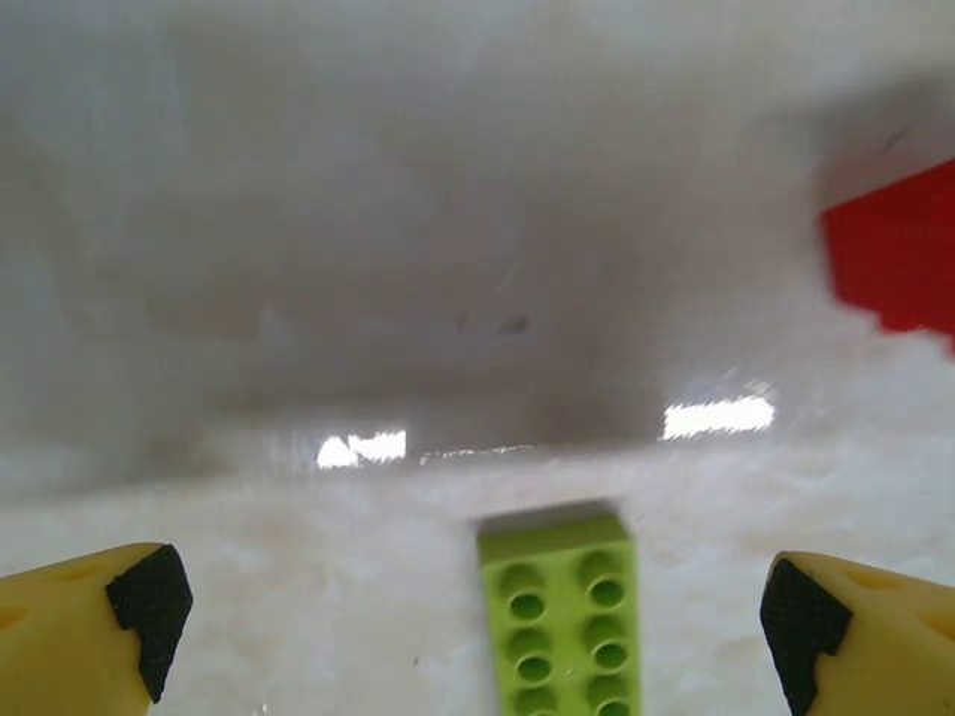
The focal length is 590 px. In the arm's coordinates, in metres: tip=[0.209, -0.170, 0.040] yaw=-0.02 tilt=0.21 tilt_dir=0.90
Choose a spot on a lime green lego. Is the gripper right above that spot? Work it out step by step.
Lime green lego: pixel (561, 581)
Where the gripper would land: (454, 490)
Error right in the image ≈ 0.022 m
Error up in the image ≈ -0.018 m
Image right, in the arm's axes = (cos(yaw), sin(yaw)) = (cos(-0.02), sin(-0.02)) = (1.000, -0.020)
Image up, in the arm's axes = (-sin(yaw), cos(yaw)) = (0.020, 1.000)
Move = error right · image right + error up · image up = 0.022 · (1.000, -0.020) + (-0.018) · (0.020, 1.000) = (0.022, -0.018) m
Goal = tip + move = (0.209, -0.170) + (0.022, -0.018) = (0.231, -0.188) m
Length of the move = √(0.022² + (-0.018)²) = 0.028 m
Lined up (within 0.02 m)? 0.028 ≥ 0.02, so no
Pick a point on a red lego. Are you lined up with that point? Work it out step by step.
Red lego: pixel (890, 237)
Where the gripper would land: (454, 490)
Error right in the image ≈ 0.073 m
Error up in the image ≈ 0.052 m
Image right, in the arm's axes = (cos(yaw), sin(yaw)) = (cos(-0.02), sin(-0.02)) = (1.000, -0.020)
Image up, in the arm's axes = (-sin(yaw), cos(yaw)) = (0.020, 1.000)
Move = error right · image right + error up · image up = 0.073 · (1.000, -0.020) + 0.052 · (0.020, 1.000) = (0.074, 0.051) m
Goal = tip + move = (0.209, -0.170) + (0.074, 0.051) = (0.283, -0.119) m
Length of the move = √(0.074² + 0.051²) = 0.090 m
Lined up (within 0.02 m)? 0.090 ≥ 0.02, so no
